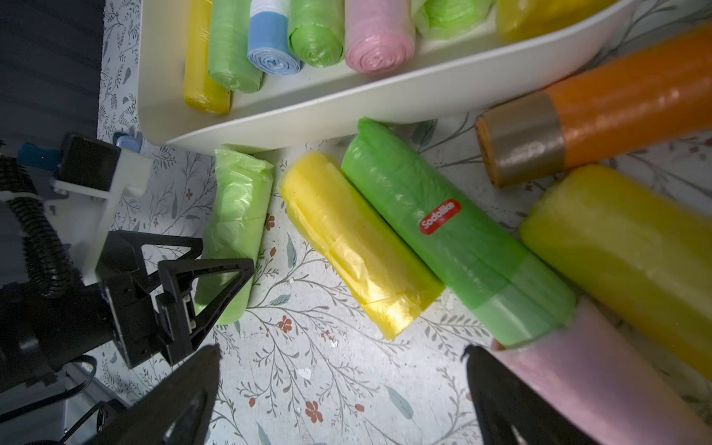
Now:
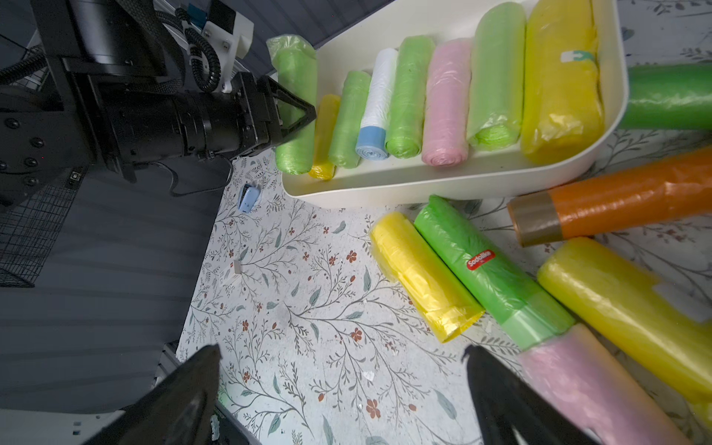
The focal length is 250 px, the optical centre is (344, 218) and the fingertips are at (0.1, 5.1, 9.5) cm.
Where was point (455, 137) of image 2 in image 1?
[393, 12]
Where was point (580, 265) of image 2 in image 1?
[598, 215]
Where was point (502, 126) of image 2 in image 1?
out of view
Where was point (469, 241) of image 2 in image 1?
[422, 190]
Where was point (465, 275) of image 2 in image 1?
[419, 242]
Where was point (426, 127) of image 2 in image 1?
[348, 3]
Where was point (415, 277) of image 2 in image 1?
[346, 253]
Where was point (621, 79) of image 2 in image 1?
out of view
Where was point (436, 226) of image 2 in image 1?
[372, 170]
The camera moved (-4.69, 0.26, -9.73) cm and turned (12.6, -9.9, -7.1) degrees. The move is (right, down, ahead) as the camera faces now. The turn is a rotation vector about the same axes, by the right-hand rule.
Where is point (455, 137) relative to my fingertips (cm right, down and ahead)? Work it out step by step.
In image 1: (393, 12)
Lens distortion: small
Without the rotation = (393, 12) rotated by (-12.6, 9.9, 7.1) degrees = (450, 92)
Shift in y = 92 - 137 = -45 px
Pixels from centre = 92 - 218 = -126 px
Depth = (focal length * move down - pixels from centre * move ahead) / shift = (250 * 0.26 - (-126) * (-9.73)) / (-45) = (65 - 1225.98) / (-45) = -1160.98 / (-45) = 25.8 cm
Right of the camera ~ 11.5 cm
Down from the camera ~ -7.8 cm
From the fingertips = (right, down, depth) - fingertips = (11.5, -7.8, 25.8) - (0.1, 5.1, 9.5) = (11.4, -12.9, 16.3) cm
Between the fingers? no
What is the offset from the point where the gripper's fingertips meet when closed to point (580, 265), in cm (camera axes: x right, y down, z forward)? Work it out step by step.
In image 1: (598, 215)
Lens distortion: small
Without the rotation = (598, 215) rotated by (-12.6, 9.9, 7.1) degrees = (714, 321)
Shift in x = 714 - 580 = 134 px
Pixels from centre = 714 - 344 = 370 px
Depth = (focal length * move right - pixels from centre * move ahead) / shift = (250 * (-4.69) - 370 * (-9.73)) / 134 = (-1172.5 - (-3600.1)) / 134 = 2427.6 / 134 = 18.1 cm
Right of the camera ~ 17.2 cm
Down from the camera ~ 3.2 cm
From the fingertips = (right, down, depth) - fingertips = (17.2, 3.2, 18.1) - (0.1, 5.1, 9.5) = (17.1, -1.9, 8.6) cm
Between the fingers? no
